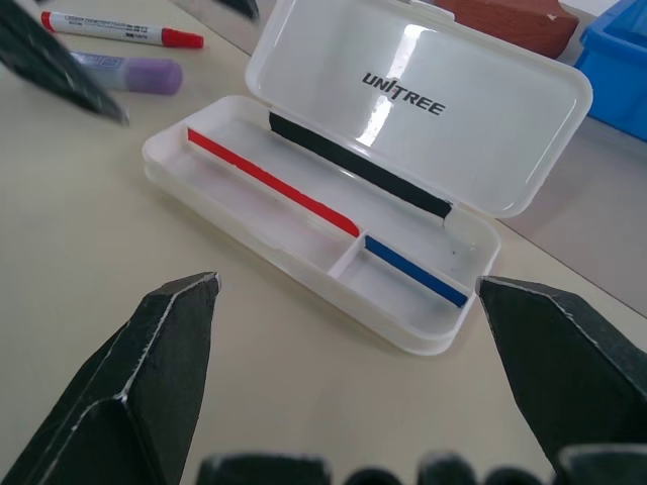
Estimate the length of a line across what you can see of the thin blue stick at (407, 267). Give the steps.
Real size ≈ 5.9 cm
Edges: (365, 241), (463, 302)
Size in the image = √((463 - 365)² + (302 - 241)²) = 115 px
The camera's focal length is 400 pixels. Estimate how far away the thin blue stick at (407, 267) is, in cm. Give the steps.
Depth = focal length · real size / size in the image = 400 · 5.9 / 115 = 20.5 cm
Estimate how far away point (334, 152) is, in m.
0.256
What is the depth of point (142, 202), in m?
0.219
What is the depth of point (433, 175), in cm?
23.9
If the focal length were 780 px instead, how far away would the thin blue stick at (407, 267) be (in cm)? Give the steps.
Depth = focal length · real size / size in the image = 780 · 5.9 / 115 = 40.0 cm
